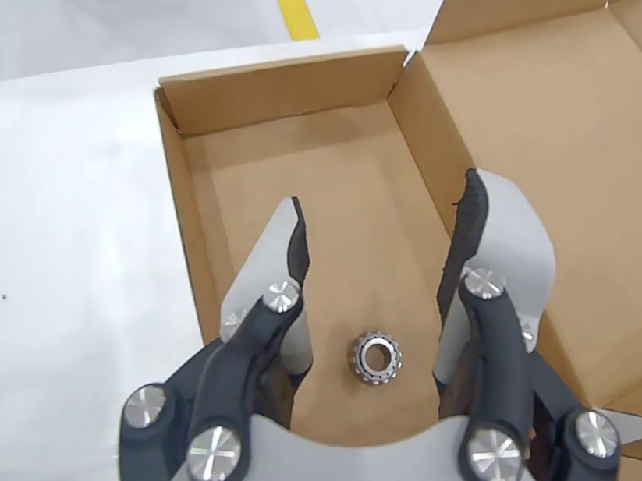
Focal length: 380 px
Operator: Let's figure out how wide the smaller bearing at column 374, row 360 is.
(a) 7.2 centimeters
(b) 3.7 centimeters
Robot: (b)
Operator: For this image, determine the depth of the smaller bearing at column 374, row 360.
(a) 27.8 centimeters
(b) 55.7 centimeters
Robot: (a)
